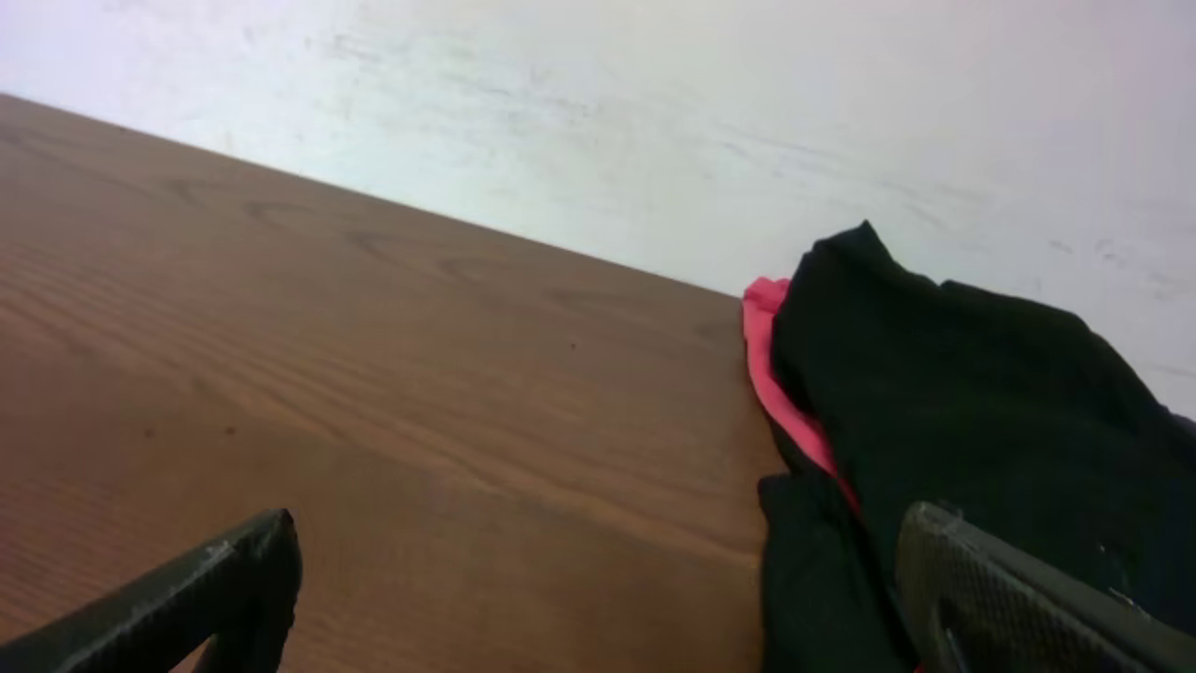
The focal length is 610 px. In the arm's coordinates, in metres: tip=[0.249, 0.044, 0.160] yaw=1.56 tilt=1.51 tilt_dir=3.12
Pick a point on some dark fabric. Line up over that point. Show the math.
Dark fabric: at (991, 417)
Where the gripper would land: below the picture
Offset right in the picture ≈ 0.294 m
Offset up in the picture ≈ 0.269 m
Picture right, in the arm's axes = (cos(yaw), sin(yaw)) = (cos(1.56), sin(1.56)) = (0.011, 1.000)
Picture up, in the arm's axes = (-sin(yaw), cos(yaw)) = (-1.000, 0.011)
Move = offset right * picture right + offset up * picture up = 0.294 * (0.011, 1.000) + 0.269 * (-1.000, 0.011) = (-0.266, 0.297) m
Goal = tip + move = (0.249, 0.044) + (-0.266, 0.297) = (-0.017, 0.341) m
Length of the move = sqrt((-0.266)^2 + 0.297^2) = 0.399 m
Lined up before the move (within 0.02 m)? 0.399 >= 0.02, so no
